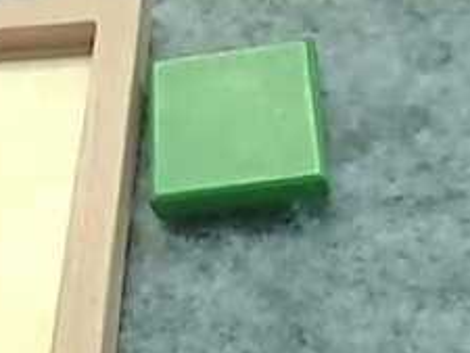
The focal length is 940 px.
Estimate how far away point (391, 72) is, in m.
0.197
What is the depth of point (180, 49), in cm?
20.9
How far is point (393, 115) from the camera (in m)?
0.192
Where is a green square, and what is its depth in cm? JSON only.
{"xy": [237, 113], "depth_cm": 18.7}
